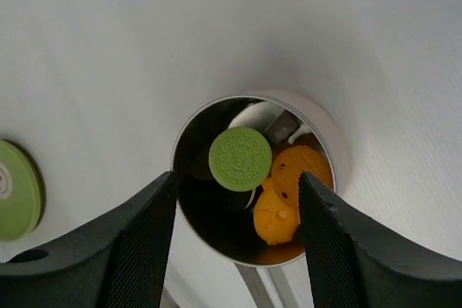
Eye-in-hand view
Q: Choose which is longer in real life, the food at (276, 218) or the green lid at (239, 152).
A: The green lid.
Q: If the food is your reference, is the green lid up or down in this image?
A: Up.
